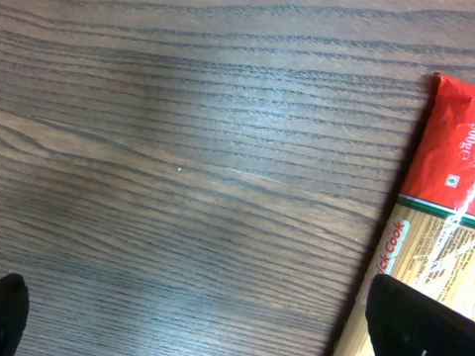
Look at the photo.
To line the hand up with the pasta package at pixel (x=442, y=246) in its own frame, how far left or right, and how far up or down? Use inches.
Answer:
Move 5.2 inches right and 1.3 inches down.
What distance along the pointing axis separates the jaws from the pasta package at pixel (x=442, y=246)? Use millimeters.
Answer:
63 millimeters ahead.
